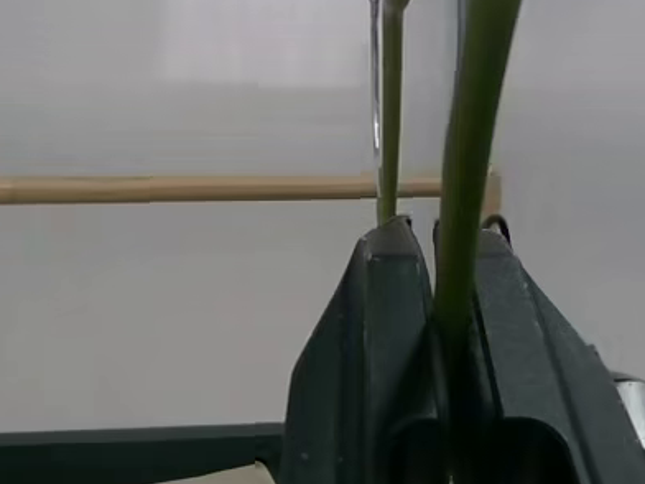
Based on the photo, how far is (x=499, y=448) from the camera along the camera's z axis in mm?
64

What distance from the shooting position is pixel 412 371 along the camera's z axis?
0.07 metres

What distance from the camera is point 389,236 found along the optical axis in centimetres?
8.3

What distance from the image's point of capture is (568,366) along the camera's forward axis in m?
0.07

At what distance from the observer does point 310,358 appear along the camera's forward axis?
70 millimetres

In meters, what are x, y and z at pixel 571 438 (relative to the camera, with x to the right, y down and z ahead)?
(0.023, 0.018, 0.061)

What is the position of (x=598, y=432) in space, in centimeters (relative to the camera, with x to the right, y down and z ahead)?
(2.6, 1.8, 6.1)

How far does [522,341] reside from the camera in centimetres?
6.7

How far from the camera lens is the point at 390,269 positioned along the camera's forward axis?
0.08 meters

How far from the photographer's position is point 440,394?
64mm

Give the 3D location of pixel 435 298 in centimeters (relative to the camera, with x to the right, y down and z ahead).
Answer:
(1.2, 0.6, 7.2)

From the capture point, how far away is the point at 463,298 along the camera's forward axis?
0.231 feet
